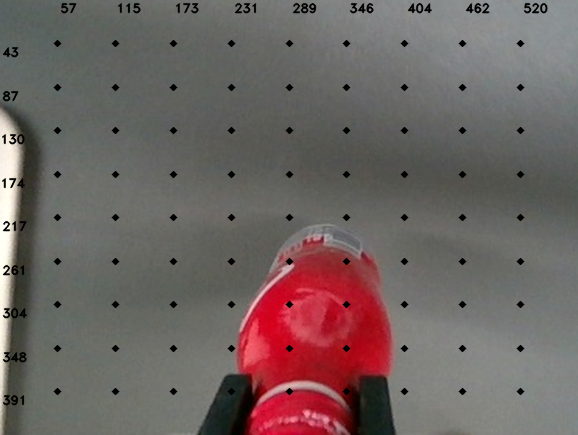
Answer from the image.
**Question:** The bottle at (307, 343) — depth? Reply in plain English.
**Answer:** Maybe 154 mm.

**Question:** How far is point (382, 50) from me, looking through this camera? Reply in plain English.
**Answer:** Roughly 384 mm from the viewpoint.

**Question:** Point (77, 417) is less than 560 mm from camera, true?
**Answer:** yes

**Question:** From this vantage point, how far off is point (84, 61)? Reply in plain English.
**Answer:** 397 mm or so.

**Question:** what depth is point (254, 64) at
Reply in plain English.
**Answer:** Depth: 391 mm.

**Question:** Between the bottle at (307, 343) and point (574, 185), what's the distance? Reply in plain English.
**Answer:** Approximately 305 mm.

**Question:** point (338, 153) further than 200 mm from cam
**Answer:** yes

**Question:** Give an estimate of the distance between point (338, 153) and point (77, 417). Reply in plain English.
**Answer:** Straight line: 261 mm.

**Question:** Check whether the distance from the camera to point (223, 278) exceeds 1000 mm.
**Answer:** no

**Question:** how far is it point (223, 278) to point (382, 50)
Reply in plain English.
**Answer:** About 185 mm apart.

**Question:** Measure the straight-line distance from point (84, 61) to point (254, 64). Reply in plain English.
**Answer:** They're about 110 mm apart.

